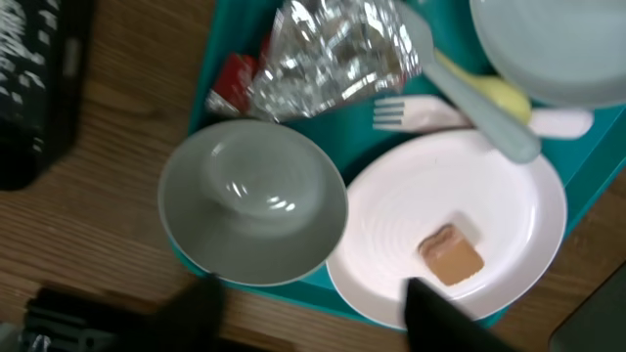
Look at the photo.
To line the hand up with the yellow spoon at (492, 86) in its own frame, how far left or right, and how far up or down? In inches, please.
You'd move 4.5 inches right and 1.4 inches up.
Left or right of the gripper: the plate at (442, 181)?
The plate at (442, 181)? right.
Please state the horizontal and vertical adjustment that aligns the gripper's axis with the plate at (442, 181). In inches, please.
You'd move 3.9 inches right and 1.5 inches down.
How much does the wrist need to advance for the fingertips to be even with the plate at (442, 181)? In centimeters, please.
Roughly 14.8 centimeters.
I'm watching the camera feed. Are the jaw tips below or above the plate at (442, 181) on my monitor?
In the photo, the jaw tips are below the plate at (442, 181).
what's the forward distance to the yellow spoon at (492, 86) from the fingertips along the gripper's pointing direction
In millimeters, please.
The yellow spoon at (492, 86): 137 millimeters.
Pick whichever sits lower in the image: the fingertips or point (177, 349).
In the image, point (177, 349) appears lower than the fingertips.
